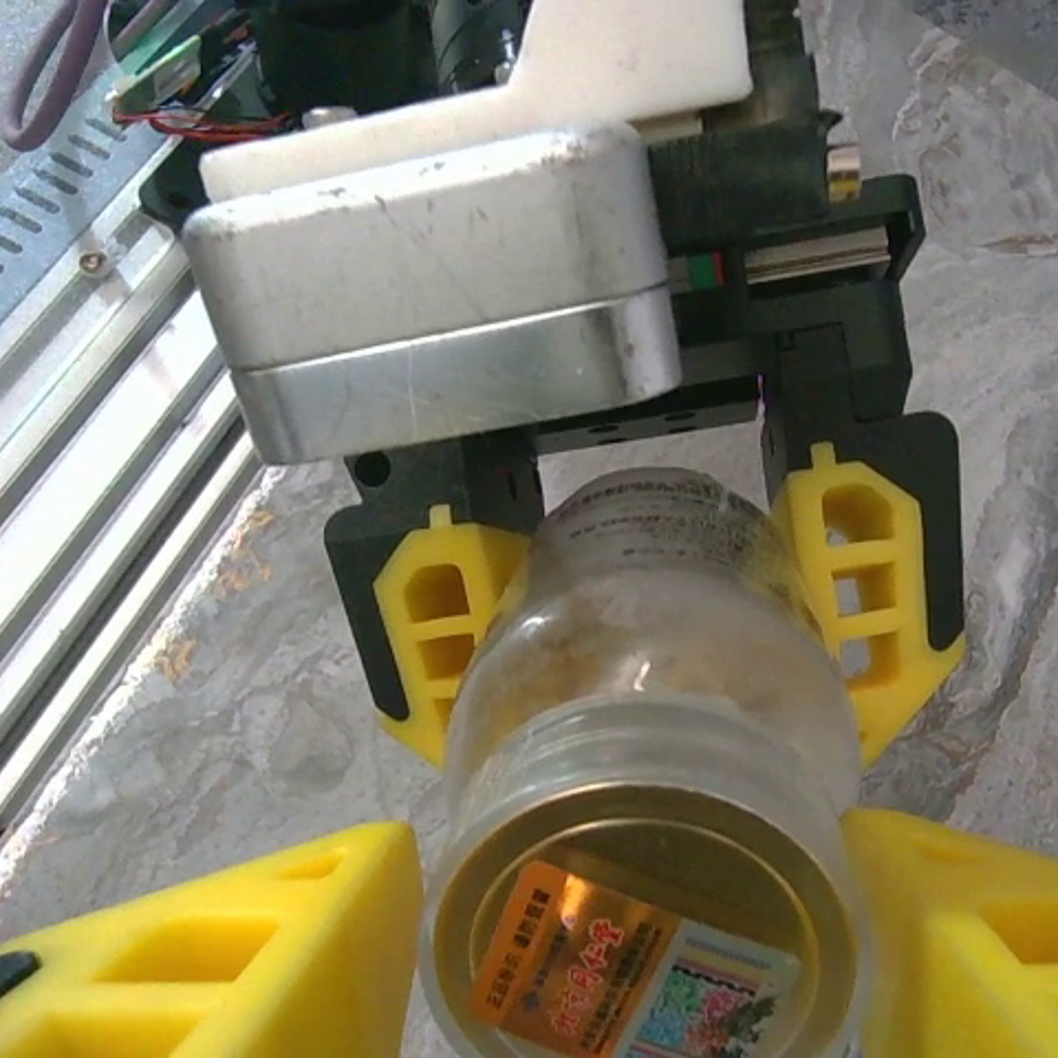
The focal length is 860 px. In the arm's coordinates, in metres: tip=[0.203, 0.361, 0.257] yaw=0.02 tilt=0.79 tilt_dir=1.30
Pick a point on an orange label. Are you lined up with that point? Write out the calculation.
Orange label: pixel (578, 948)
Where the gripper would land if lowered vertically: (627, 855)
Error right in the image ≈ -0.009 m
Error up in the image ≈ -0.007 m
Image right, in the arm's axes = (cos(yaw), sin(yaw)) = (cos(0.02), sin(0.02)) = (1.000, 0.020)
Image up, in the arm's axes = (-sin(yaw), cos(yaw)) = (-0.020, 1.000)
Move = error right * image right + error up * image up = -0.009 * (1.000, 0.020) + (-0.007) * (-0.020, 1.000) = (-0.009, -0.007) m
New position = tip + move = (0.203, 0.361) + (-0.009, -0.007) = (0.194, 0.354) m
Distance to move = sqrt((-0.009)^2 + (-0.007)^2) = 0.011 m
Lined up (within 0.02 m)? 0.011 < 0.02, so yes
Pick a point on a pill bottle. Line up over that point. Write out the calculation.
Pill bottle: pixel (642, 891)
Where the gripper would land if lowered vertically: (627, 855)
Error right in the image ≈ -0.005 m
Error up in the image ≈ -0.002 m
Image right, in the arm's axes = (cos(yaw), sin(yaw)) = (cos(0.02), sin(0.02)) = (1.000, 0.020)
Image up, in the arm's axes = (-sin(yaw), cos(yaw)) = (-0.020, 1.000)
Move = error right * image right + error up * image up = -0.005 * (1.000, 0.020) + (-0.002) * (-0.020, 1.000) = (-0.005, -0.002) m
New position = tip + move = (0.203, 0.361) + (-0.005, -0.002) = (0.198, 0.359) m
Distance to move = sqrt((-0.005)^2 + (-0.002)^2) = 0.005 m
Lined up before moving (within 0.02 m)? 0.005 < 0.02, so yes
